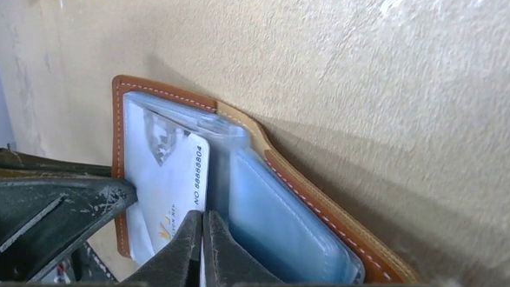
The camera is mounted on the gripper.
Question: Does dragging the white credit card seen at column 165, row 150 leftward take it away from the middle of the image?
(A) yes (B) no
Answer: (A)

Question: After rotating this photo by 360 degrees, is the white credit card seen at column 165, row 150 to the right or left of the wallet seen at column 295, row 230?
(A) right (B) left
Answer: (B)

Question: If a depth map placed the white credit card seen at column 165, row 150 at the distance where the wallet seen at column 295, row 230 really is, would the mapped distance for the white credit card seen at column 165, row 150 be too low or too high?
(A) too low (B) too high
Answer: (A)

